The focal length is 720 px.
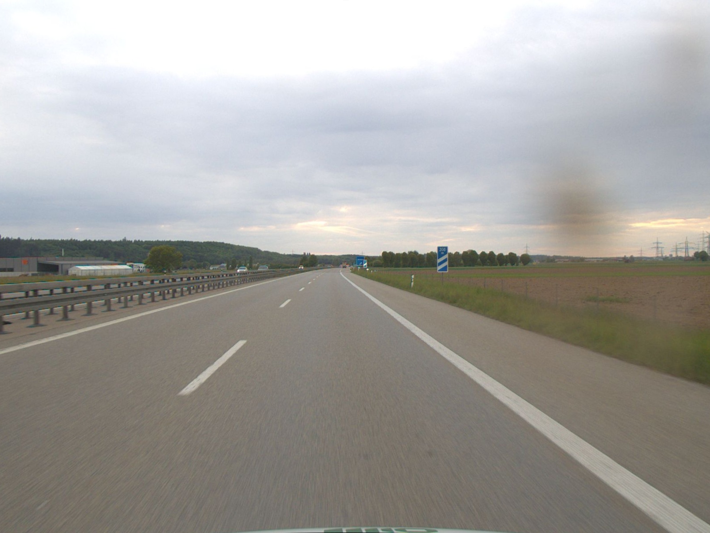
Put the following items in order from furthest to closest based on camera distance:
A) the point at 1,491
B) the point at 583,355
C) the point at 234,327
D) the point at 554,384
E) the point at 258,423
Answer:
1. the point at 234,327
2. the point at 583,355
3. the point at 554,384
4. the point at 258,423
5. the point at 1,491

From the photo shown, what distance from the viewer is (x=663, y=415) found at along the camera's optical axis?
7.70 metres

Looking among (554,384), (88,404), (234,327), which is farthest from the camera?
(234,327)

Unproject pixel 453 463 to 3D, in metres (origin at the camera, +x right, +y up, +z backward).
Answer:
(0.79, -1.49, -5.75)

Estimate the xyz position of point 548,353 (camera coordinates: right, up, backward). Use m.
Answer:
(3.57, -1.52, -13.28)

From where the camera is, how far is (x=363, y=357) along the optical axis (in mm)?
12330

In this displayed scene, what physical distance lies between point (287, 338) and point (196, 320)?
552cm

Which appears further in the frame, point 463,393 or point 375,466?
point 463,393

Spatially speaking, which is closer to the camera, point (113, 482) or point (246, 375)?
point (113, 482)

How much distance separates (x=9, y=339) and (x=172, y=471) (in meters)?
10.9

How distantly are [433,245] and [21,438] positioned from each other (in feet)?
126

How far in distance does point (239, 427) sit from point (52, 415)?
2055 millimetres

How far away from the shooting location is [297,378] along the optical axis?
9985mm

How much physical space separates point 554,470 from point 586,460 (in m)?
0.35

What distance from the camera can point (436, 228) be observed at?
1726 inches

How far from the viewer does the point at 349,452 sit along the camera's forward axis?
6000 millimetres

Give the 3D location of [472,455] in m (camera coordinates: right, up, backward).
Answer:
(0.98, -1.50, -6.01)

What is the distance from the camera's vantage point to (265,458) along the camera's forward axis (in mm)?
5900

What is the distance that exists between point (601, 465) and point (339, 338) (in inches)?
400

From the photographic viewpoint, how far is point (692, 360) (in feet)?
35.1

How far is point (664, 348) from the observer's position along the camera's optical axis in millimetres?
11830

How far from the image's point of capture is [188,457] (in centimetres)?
576
